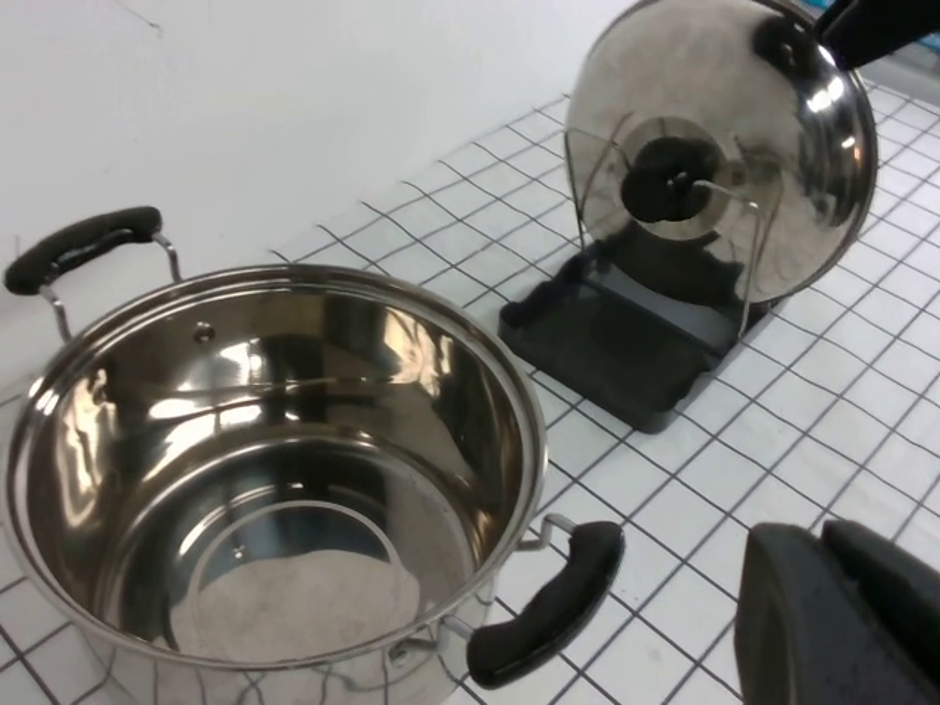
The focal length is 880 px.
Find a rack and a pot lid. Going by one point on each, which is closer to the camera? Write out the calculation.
Rack: pixel (617, 331), depth: about 64.5 cm
Pot lid: pixel (742, 124), depth: about 50.4 cm
Compare the depths: 50.4 < 64.5
Answer: pot lid
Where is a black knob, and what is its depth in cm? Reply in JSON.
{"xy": [669, 176], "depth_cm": 53.4}
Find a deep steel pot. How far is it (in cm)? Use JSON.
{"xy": [266, 457], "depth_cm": 51.1}
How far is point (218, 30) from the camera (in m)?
0.552
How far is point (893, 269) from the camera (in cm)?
75.5
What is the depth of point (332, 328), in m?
0.476
